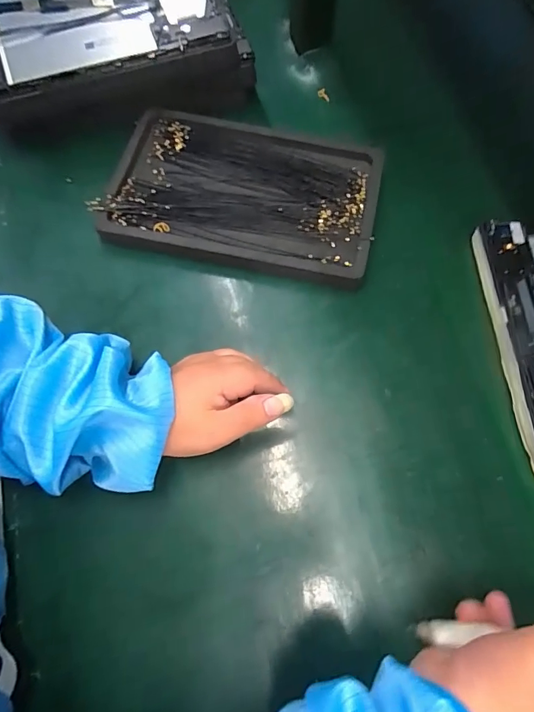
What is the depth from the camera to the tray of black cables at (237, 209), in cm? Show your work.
Edges: (90, 203), (369, 253)
Actual span parallel to the image plane ~ 27.4 cm
Apparent span = sqrt((369 - 90)**2 + (253 - 203)**2) = 283 px
Focal length ~ 430 px
Distance = focal length * actual span / apparent span = 430 * 27.4 / 283 = 41.6 cm
